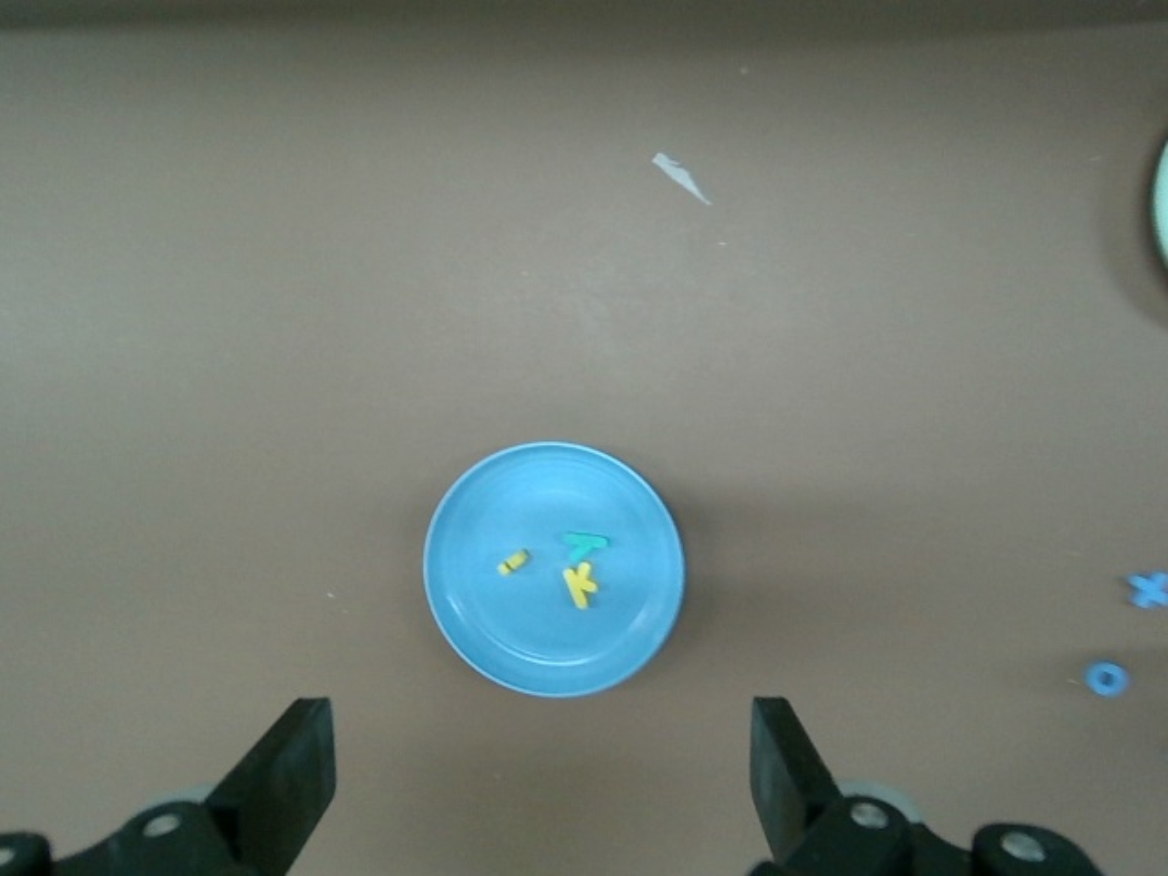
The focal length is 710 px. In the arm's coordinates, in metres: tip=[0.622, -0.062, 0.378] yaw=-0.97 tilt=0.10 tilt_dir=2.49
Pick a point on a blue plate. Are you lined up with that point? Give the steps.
Blue plate: pixel (517, 625)
Where the gripper would land: (624, 471)
Gap right in the picture ≈ -0.086 m
Gap up in the picture ≈ -0.123 m
Picture right, in the arm's axes = (cos(yaw), sin(yaw)) = (cos(-0.97), sin(-0.97)) = (0.565, -0.825)
Picture up, in the arm's axes = (-sin(yaw), cos(yaw)) = (0.825, 0.565)
Move = gap right × picture right + gap up × picture up = -0.086 × (0.565, -0.825) + (-0.123) × (0.825, 0.565) = (-0.150, 0.001) m
Target = tip + move = (0.622, -0.062) + (-0.150, 0.001) = (0.472, -0.061) m
Distance to move = √((-0.150)² + 0.001²) = 0.150 m
Lined up (within 0.02 m)? 0.150 ≥ 0.02, so no
